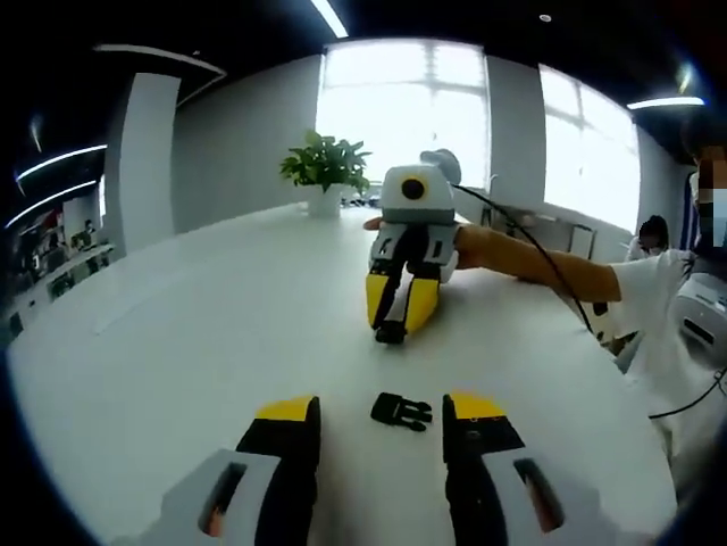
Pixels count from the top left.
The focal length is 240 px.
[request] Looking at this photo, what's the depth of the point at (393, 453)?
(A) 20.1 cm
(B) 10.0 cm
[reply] B
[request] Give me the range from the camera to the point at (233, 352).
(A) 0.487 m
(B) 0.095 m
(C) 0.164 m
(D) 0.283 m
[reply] C
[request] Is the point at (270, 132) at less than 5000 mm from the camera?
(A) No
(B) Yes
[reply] B
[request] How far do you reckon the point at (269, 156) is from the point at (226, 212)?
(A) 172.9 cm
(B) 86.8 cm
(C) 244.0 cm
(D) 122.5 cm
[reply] B
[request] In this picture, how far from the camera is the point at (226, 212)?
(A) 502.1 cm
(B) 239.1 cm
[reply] B
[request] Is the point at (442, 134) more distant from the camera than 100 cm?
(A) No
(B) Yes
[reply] B
